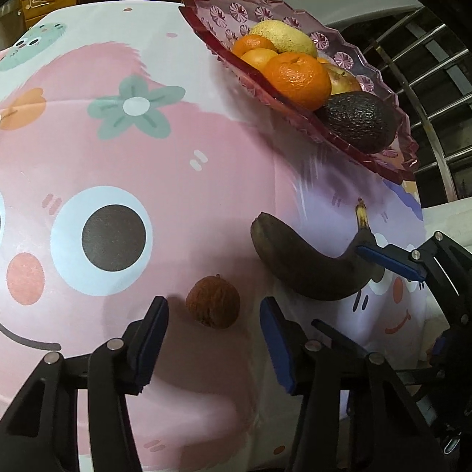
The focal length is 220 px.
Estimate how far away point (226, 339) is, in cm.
13.8
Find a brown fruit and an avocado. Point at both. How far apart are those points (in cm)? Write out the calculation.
Brown fruit: at (213, 302), depth ≈ 11.3 cm
Avocado: at (358, 117), depth ≈ 12.0 cm
Difference in the image plane ≈ 16.7 cm
Depth difference = 12.0 - 11.3 = 0.7 cm
Total distance = √(difference in the image plane² + depth difference²) = √(16.7² + 0.7²) = 16.7 cm
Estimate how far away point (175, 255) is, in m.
0.137
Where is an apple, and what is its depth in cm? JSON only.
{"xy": [344, 82], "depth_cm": 13.7}
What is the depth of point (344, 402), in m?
0.159
